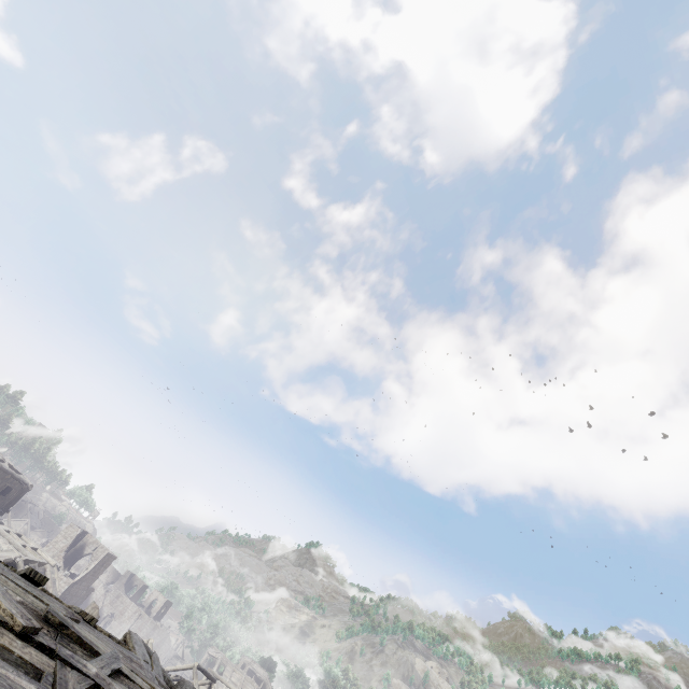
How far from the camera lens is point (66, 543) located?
43906 millimetres

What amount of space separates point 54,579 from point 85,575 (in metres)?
14.3

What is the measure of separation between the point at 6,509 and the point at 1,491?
111 inches

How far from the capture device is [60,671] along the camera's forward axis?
498 centimetres

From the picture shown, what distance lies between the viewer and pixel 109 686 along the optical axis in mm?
5504

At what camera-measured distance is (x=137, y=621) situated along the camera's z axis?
6931 cm

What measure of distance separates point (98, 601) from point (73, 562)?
80.8ft

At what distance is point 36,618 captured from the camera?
597 centimetres

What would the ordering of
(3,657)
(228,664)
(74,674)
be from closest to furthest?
(3,657), (74,674), (228,664)

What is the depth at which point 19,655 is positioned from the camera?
15.7ft

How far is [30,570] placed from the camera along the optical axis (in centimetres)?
702

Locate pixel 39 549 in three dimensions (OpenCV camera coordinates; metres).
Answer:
(-29.68, 19.94, 33.50)

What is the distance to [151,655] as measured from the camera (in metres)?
9.47

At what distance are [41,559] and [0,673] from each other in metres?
39.5

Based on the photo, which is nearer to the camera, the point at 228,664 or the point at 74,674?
the point at 74,674

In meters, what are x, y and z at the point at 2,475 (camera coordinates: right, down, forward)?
(-35.04, 13.41, 35.31)

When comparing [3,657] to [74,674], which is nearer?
[3,657]

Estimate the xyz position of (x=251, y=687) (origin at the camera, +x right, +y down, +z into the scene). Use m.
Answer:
(-14.65, 53.93, 54.19)

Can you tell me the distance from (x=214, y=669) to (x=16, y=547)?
40.7 m

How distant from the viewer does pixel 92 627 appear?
302 inches

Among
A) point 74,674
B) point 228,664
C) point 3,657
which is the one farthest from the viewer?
point 228,664

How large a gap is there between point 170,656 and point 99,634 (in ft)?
283
